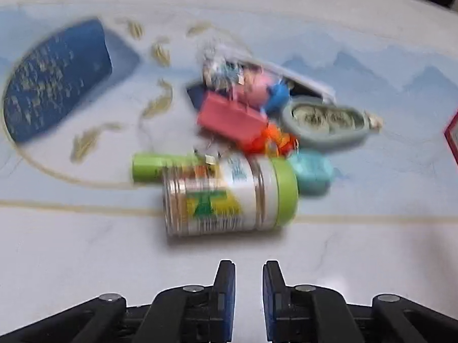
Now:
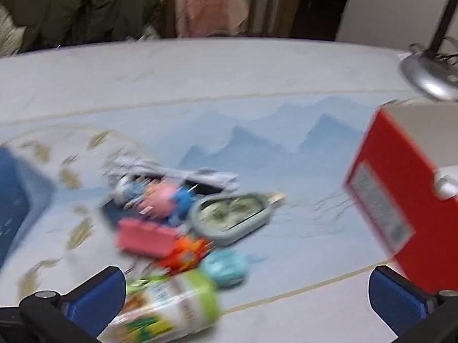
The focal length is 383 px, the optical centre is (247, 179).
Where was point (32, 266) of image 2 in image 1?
[96, 125]
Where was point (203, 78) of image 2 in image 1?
[315, 3]
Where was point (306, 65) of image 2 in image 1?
[418, 20]
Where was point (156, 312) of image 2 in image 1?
[229, 187]
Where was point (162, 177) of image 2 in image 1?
[259, 69]
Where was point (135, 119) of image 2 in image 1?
[239, 20]
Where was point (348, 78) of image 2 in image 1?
out of view
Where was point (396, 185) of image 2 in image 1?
out of view
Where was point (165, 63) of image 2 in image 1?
out of view
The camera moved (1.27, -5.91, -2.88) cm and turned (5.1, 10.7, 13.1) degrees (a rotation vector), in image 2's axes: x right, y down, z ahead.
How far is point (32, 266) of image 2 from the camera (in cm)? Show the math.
Match in image 1: (96, 125)
Lens distortion: too large to triangulate
Depth by eye ≈ 28.9 cm
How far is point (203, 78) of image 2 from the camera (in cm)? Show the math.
Match in image 1: (315, 3)
Lens distortion: too large to triangulate
Depth by eye ≈ 54.0 cm
